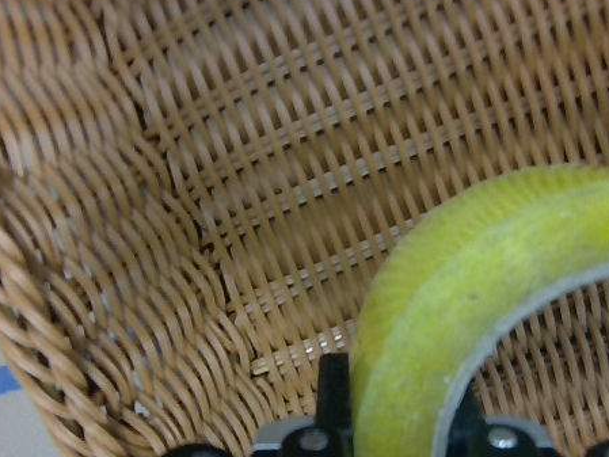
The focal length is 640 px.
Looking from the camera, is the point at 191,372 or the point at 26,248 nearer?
the point at 26,248

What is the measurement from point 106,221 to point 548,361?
152mm

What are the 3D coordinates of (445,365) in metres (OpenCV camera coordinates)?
(0.026, 0.025, 0.116)

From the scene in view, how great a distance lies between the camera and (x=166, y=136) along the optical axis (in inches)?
7.71

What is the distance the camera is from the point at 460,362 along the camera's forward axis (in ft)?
0.379

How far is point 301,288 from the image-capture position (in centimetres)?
20.8

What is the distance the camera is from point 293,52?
0.629 ft

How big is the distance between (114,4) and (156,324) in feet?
0.305

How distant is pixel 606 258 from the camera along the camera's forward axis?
111 mm

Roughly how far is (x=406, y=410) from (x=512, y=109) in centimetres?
11.6

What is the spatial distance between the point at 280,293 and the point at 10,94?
0.097m

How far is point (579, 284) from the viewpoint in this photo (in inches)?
4.45

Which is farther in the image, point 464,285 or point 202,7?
point 202,7

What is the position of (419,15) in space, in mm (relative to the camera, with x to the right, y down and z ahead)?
(35, -64, 190)

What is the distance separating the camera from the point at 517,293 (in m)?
0.112

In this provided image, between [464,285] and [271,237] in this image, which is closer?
[464,285]

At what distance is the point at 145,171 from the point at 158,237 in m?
0.020

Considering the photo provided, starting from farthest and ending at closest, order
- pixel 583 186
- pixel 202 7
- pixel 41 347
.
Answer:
1. pixel 202 7
2. pixel 41 347
3. pixel 583 186

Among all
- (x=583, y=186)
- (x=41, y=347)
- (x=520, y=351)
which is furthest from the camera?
(x=520, y=351)

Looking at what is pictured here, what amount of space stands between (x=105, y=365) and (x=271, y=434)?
0.198ft

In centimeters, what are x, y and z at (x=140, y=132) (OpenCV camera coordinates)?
(-4.9, -2.9, 19.3)

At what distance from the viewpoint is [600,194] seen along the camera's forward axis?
0.360 ft

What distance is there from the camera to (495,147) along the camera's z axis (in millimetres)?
198
